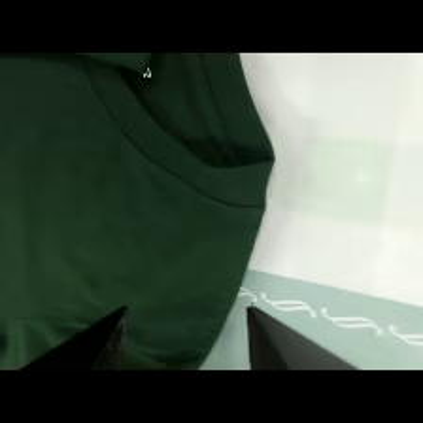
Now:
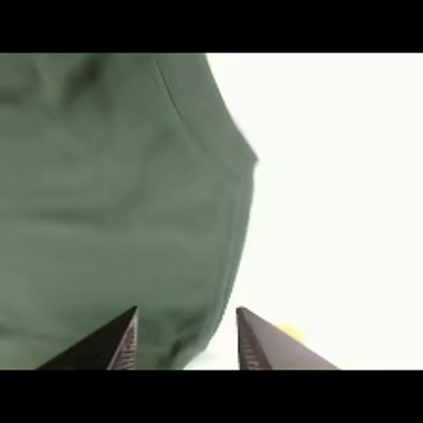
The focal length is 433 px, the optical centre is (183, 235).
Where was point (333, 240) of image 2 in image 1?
out of view
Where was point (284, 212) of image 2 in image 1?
out of view
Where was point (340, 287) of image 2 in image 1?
out of view
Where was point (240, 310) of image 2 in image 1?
on the gripper
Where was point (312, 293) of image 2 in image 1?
out of view
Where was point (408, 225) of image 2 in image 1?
out of view
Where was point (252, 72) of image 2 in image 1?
out of view
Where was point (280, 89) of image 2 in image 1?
out of view
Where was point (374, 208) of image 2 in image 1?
out of view
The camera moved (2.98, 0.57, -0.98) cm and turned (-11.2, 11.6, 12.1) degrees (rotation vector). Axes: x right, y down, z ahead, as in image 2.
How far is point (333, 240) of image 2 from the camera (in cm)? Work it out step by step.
Match in image 1: out of view, so can't triangulate
Estimated depth: about 26.3 cm
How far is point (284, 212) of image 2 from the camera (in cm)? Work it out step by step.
Match in image 1: out of view, so can't triangulate
Estimated depth: about 25.7 cm
